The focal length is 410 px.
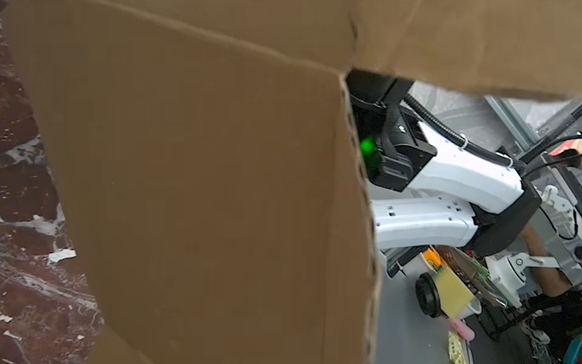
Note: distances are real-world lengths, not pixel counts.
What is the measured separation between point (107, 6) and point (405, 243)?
1.552 feet

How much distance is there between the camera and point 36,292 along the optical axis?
15.43 inches

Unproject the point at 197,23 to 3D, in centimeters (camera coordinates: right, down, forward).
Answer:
(-1.7, -2.8, 8.4)

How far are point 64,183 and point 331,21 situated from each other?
0.119m

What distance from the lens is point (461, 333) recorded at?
0.884 meters

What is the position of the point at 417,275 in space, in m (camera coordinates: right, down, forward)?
(0.293, 0.202, 0.895)

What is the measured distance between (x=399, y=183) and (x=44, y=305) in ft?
1.090

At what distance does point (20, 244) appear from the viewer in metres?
0.410

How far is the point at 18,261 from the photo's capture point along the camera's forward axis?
399 mm

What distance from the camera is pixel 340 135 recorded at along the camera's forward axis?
7.3 cm

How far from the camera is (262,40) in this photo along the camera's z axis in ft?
0.252

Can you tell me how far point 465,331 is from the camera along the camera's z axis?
89.3cm

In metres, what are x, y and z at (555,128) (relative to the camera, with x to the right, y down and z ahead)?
(0.462, -0.088, 0.657)

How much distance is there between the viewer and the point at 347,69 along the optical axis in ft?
0.230

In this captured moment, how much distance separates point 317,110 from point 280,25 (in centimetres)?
1.5

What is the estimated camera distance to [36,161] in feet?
1.551
